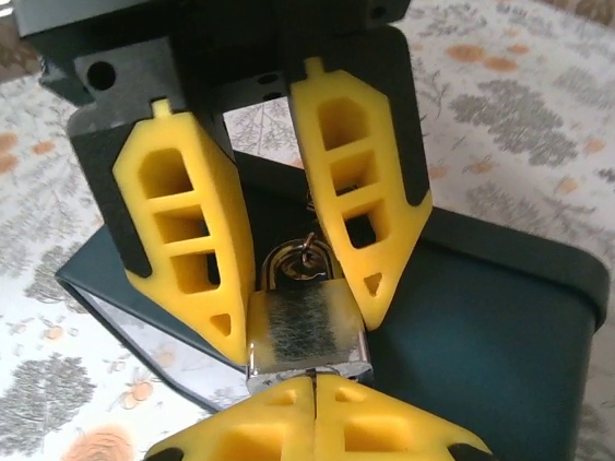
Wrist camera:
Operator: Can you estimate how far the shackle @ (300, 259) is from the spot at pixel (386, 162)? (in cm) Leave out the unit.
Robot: 4.6
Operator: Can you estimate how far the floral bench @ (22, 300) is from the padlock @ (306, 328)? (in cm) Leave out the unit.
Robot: 27.7
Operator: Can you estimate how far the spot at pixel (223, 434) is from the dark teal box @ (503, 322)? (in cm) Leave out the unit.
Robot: 8.3
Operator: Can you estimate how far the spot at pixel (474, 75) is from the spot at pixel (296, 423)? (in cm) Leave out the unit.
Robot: 44.0
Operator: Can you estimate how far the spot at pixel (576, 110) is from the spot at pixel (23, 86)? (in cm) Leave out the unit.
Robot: 59.8
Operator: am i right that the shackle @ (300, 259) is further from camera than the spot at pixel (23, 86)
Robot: no
